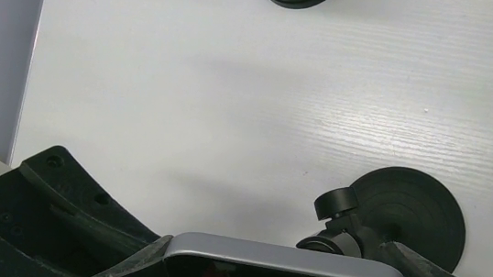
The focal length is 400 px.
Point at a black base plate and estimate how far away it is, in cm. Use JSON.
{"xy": [410, 208], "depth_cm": 33.2}
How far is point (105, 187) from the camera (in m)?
0.50
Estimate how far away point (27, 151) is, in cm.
56.4
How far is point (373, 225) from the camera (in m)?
0.35
